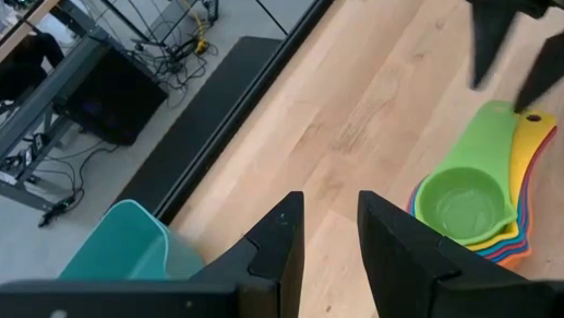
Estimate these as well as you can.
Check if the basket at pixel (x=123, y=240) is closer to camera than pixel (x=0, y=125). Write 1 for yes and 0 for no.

1

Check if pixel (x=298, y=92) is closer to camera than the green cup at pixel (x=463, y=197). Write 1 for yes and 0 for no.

0

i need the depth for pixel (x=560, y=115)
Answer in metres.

That's 0.31 m.

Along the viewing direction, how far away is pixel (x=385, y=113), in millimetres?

I'd estimate 410 mm.

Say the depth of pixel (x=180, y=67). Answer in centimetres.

I'd say 276 cm.

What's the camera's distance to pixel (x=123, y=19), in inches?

Pixel (x=123, y=19) sits about 108 in away.

